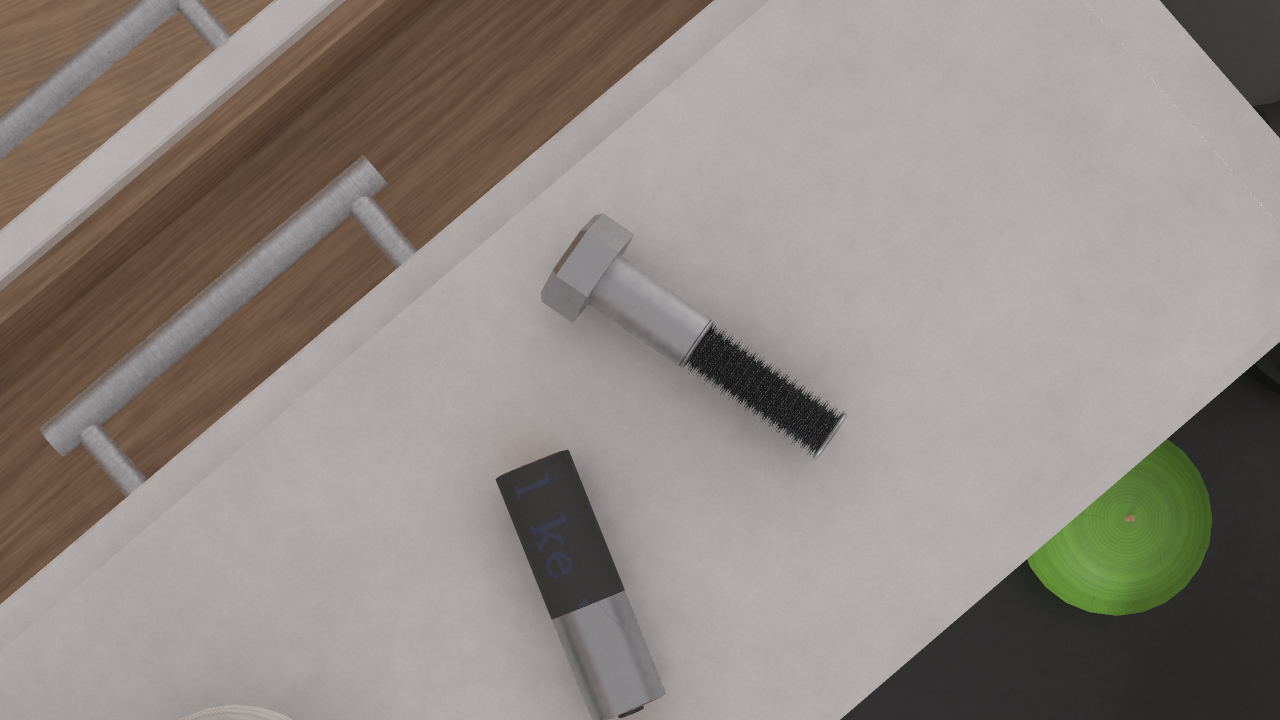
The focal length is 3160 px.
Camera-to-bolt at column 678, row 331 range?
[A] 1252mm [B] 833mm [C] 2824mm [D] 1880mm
B
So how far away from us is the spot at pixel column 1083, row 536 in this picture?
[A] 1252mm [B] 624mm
A
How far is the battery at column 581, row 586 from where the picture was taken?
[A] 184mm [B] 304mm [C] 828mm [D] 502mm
C
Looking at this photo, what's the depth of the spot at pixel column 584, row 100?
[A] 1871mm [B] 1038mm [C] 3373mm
B
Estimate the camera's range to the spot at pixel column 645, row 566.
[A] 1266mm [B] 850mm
B
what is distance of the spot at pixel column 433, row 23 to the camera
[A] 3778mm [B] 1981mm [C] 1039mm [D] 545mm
C
